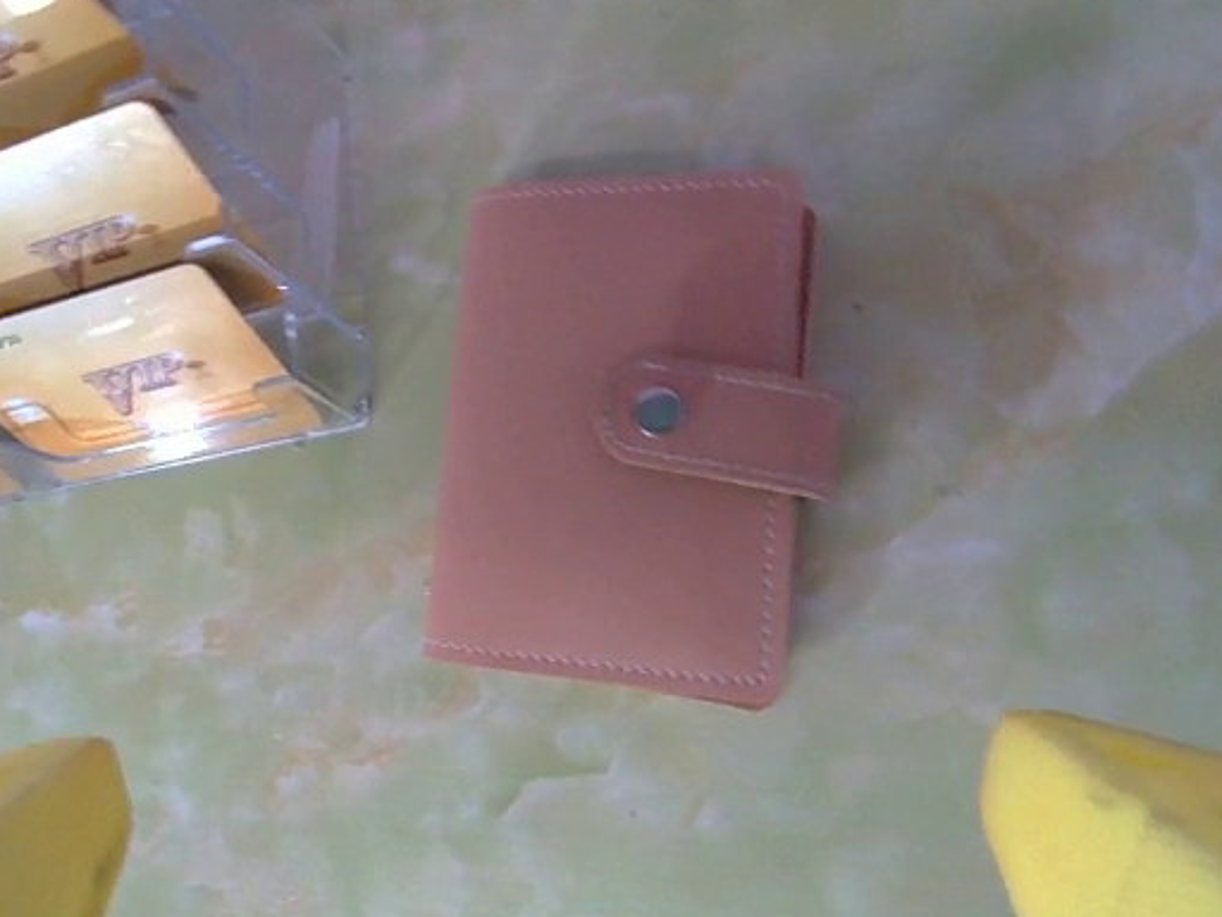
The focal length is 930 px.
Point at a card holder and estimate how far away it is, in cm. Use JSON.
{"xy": [640, 433], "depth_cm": 18.1}
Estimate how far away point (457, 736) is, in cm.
20.7
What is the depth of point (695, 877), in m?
0.185
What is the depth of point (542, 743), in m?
0.200
